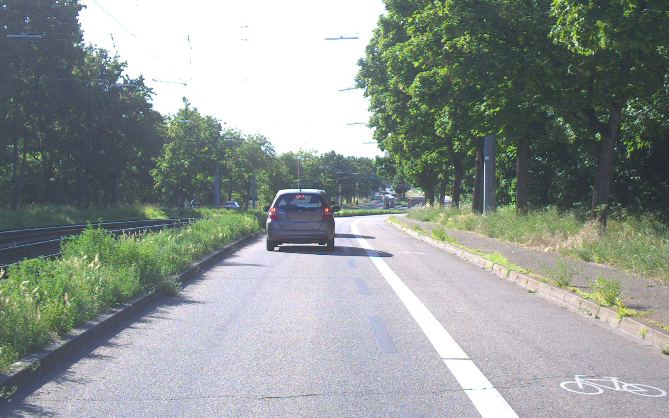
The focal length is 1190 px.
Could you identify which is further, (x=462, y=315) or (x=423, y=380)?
(x=462, y=315)

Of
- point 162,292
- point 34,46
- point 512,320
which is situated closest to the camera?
point 512,320

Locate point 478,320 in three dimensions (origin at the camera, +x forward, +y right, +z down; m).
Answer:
(13.81, 1.69, 1.33)

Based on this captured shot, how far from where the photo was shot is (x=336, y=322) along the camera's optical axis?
13.3 metres

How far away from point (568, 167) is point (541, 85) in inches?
928

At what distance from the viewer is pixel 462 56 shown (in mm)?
28042

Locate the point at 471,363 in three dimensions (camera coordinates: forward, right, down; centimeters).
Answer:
(1038, 121, 137)

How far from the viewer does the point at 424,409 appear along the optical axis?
27.0ft

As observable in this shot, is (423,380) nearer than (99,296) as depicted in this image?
Yes

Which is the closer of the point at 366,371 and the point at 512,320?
the point at 366,371

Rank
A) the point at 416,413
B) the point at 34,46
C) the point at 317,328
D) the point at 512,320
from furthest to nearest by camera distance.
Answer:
the point at 34,46 > the point at 512,320 > the point at 317,328 > the point at 416,413

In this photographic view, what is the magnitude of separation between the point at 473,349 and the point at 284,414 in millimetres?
3680

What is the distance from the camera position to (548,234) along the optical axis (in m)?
29.2

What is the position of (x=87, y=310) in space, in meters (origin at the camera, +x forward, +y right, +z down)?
(11.53, -2.36, 1.02)

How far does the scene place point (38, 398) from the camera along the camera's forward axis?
8.47 m

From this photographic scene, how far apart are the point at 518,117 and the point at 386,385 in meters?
25.9

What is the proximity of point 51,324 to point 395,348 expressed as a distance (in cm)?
319

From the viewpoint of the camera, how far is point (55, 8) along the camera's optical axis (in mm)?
60771

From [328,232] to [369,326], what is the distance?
15190 millimetres

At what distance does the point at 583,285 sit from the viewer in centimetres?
1775

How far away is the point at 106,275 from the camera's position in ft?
45.4

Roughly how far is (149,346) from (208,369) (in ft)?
5.13

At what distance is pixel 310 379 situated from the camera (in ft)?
30.6
